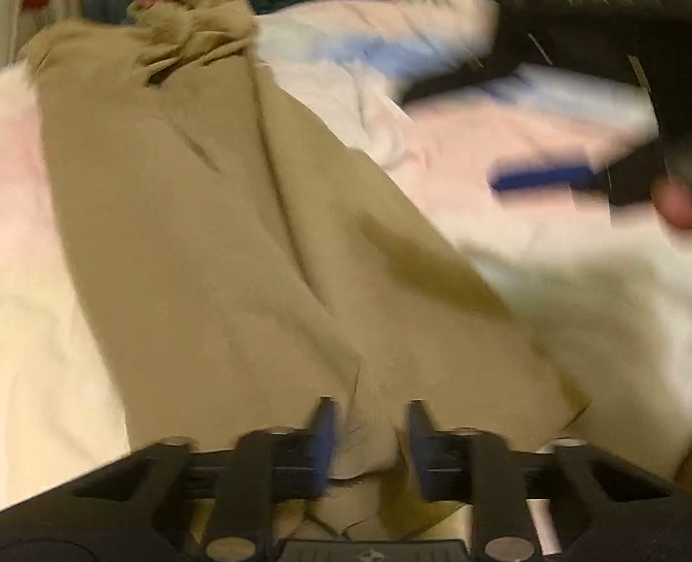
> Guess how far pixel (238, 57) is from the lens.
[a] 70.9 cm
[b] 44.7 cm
b
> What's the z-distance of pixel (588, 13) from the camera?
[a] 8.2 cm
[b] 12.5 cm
b
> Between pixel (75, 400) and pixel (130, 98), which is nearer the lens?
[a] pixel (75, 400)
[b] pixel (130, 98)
a
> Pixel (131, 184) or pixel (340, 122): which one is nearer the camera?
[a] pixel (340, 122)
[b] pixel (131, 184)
b
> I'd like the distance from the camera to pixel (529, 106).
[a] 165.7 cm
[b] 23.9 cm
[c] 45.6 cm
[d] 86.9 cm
c
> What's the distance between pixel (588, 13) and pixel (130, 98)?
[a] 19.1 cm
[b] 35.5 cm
b
